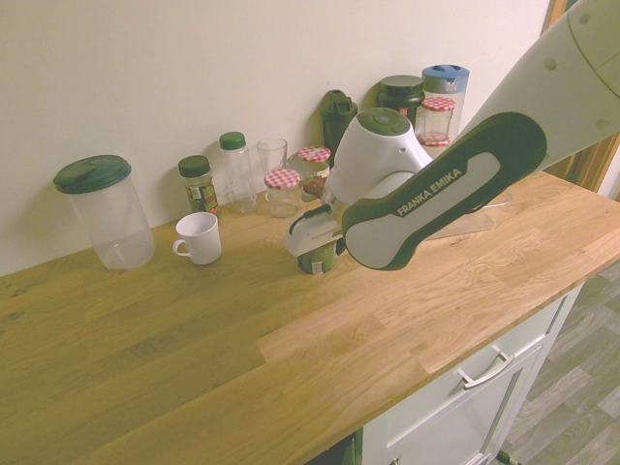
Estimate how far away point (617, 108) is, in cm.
29.5
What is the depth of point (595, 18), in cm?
28.1
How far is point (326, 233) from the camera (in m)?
0.630
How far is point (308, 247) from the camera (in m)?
0.631
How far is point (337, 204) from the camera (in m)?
0.571
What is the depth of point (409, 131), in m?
0.480
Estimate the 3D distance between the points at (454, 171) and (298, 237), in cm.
29.0
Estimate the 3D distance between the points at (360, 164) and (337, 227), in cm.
16.2
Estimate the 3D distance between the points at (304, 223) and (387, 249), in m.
0.180
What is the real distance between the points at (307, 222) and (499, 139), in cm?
31.8
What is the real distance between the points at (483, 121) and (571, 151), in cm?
7.8
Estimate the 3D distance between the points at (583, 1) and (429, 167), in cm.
17.0
